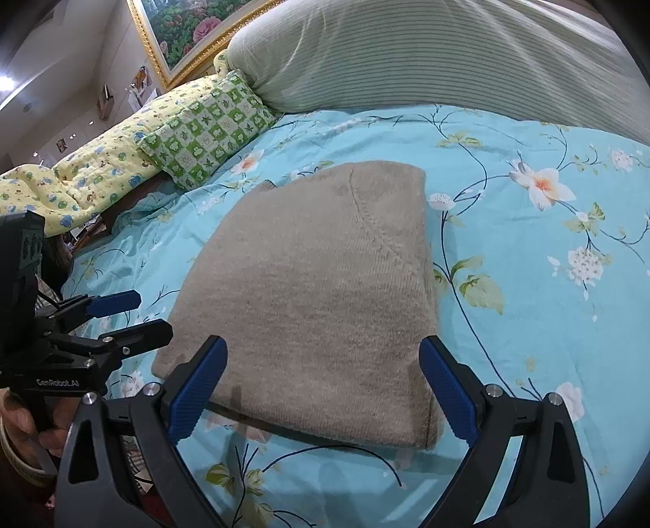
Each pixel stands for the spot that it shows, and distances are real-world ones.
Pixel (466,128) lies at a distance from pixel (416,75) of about 6.5 inches.
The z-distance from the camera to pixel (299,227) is 7.8 inches.
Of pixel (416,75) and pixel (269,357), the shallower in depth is pixel (269,357).
